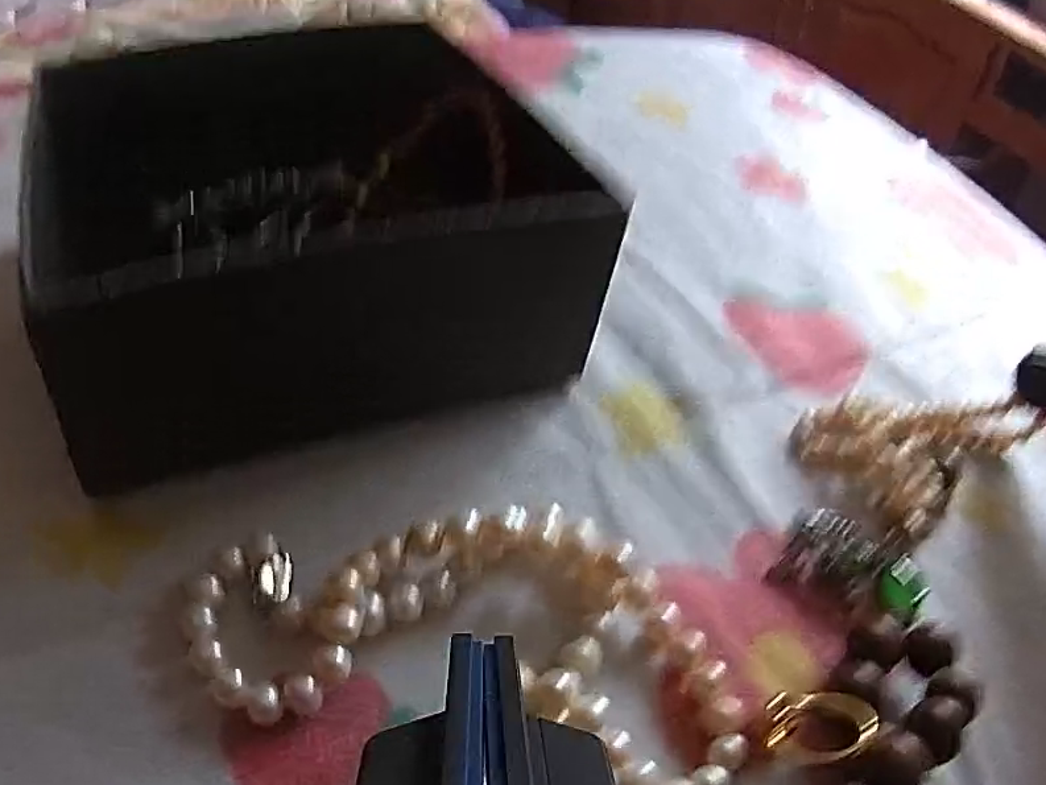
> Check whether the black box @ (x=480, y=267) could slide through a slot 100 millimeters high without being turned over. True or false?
true
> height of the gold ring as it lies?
17 millimeters
